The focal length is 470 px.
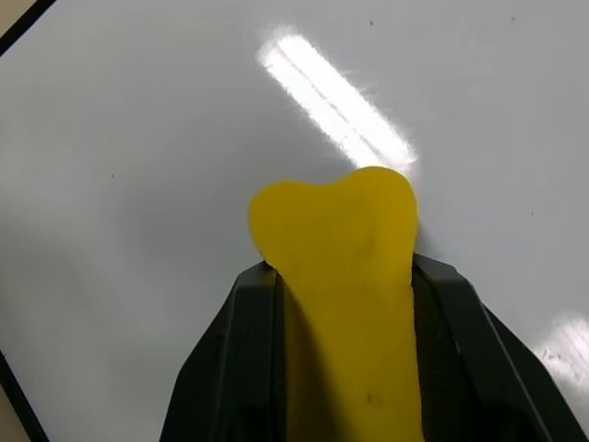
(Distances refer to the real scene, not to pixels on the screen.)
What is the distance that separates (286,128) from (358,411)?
6.8cm

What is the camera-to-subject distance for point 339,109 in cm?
11.6

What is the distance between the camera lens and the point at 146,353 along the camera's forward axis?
0.117m

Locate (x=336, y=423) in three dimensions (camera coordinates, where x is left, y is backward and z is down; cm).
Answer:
(-0.8, -8.5, 3.7)

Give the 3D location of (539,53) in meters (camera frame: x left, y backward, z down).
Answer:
(-0.057, -0.110, -0.039)

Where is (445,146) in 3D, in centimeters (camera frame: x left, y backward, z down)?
(-3.6, -11.1, -1.7)

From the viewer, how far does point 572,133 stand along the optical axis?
0.107 m

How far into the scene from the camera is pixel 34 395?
121mm

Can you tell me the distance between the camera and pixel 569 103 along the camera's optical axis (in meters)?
0.108

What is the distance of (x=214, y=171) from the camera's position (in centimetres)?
12.0

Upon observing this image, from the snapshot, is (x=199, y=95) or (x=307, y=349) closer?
(x=307, y=349)

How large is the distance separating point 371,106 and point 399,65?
0.039 feet

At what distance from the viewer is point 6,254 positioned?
5.01 inches

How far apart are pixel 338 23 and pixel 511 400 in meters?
0.095

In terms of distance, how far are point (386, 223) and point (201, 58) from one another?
0.227 feet

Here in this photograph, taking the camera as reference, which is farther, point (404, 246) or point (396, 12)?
point (396, 12)

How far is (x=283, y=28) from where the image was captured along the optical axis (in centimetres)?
12.1

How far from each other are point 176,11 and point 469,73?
3.04 inches

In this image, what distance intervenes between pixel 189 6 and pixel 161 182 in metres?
0.048

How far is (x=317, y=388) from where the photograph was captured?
8.6 cm
